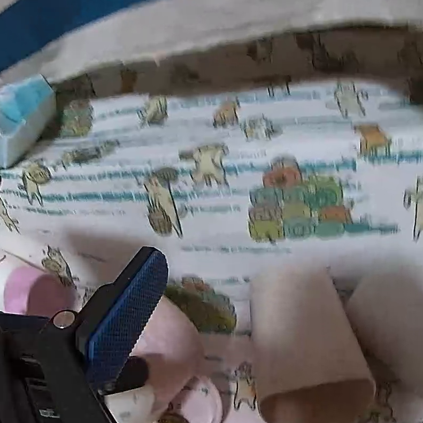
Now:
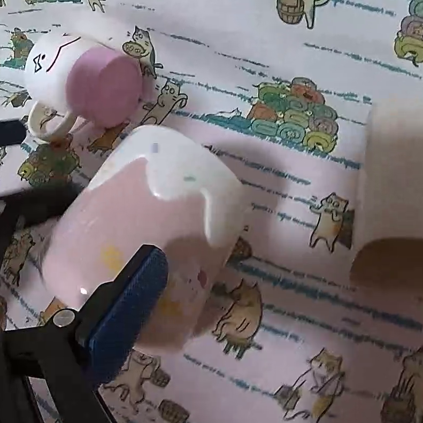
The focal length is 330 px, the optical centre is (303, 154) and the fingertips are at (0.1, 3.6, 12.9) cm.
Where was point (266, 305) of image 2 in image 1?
out of view
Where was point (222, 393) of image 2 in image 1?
out of view
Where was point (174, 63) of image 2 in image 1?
[86, 275]
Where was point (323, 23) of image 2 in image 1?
[189, 229]
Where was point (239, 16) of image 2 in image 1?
[125, 235]
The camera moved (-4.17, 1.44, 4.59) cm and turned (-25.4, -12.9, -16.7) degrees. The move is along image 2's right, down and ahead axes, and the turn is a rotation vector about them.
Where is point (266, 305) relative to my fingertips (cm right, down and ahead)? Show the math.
Match in image 1: out of view, so can't triangulate
Depth by eye ≈ 17.4 cm
Right of the camera ≈ -2.1 cm
Down from the camera ≈ 8.6 cm
Offset = (right, down, depth) - fingertips = (-2.1, 8.6, 17.4) - (0.1, 3.6, 12.9) = (-2.2, 5.0, 4.5) cm
Between the fingers? no
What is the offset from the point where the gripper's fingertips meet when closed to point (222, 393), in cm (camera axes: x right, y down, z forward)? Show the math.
Match in image 1: out of view, so can't triangulate
Depth by eye ≈ 13.6 cm
Right of the camera ≈ -4.3 cm
Down from the camera ≈ 12.6 cm
Offset = (right, down, depth) - fingertips = (-4.3, 12.6, 13.6) - (0.1, 3.6, 12.9) = (-4.4, 9.0, 0.7) cm
Between the fingers? no
